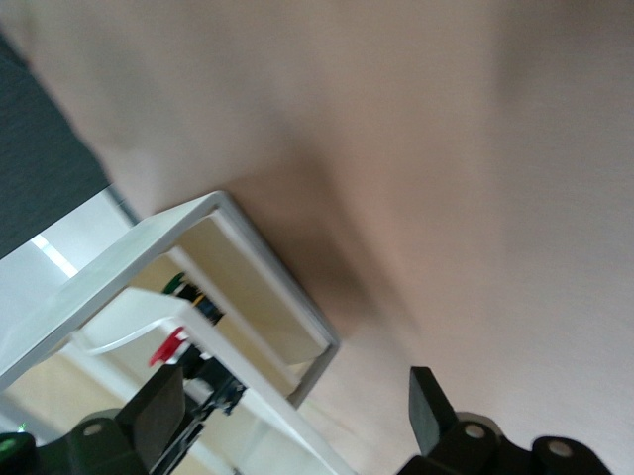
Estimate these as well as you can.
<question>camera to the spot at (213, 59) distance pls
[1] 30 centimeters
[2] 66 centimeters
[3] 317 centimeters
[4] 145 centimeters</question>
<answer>[1]</answer>
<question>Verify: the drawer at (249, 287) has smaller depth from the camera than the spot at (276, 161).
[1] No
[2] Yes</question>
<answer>[1]</answer>
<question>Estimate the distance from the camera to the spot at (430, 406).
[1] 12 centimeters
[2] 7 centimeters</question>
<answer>[1]</answer>
